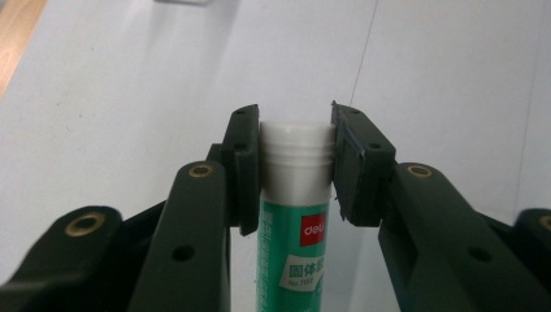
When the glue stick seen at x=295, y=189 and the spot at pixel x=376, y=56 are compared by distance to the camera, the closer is the glue stick seen at x=295, y=189.
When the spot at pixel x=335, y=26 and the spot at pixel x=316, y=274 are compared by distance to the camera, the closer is the spot at pixel x=316, y=274.
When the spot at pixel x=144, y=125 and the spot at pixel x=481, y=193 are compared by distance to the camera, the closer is the spot at pixel x=481, y=193.
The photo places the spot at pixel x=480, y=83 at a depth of 163 mm.
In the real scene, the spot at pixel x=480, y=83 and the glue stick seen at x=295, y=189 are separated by 140 mm, point to point.
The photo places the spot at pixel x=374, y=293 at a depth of 150 mm.
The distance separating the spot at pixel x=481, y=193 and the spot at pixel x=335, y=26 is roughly 135 mm.
